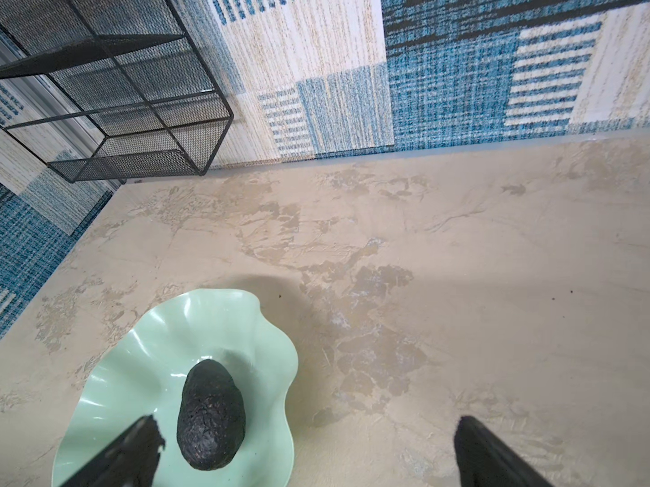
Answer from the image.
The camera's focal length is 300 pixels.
Would the test x < width / 2 evaluate to true for the avocado?

yes

Which image half, right or left, should the arm drop a lid in so it is on the other side from the avocado?

right

Turn this picture through a full turn: is the fruit bowl at pixel (209, 323) then on the right or left of it?

left

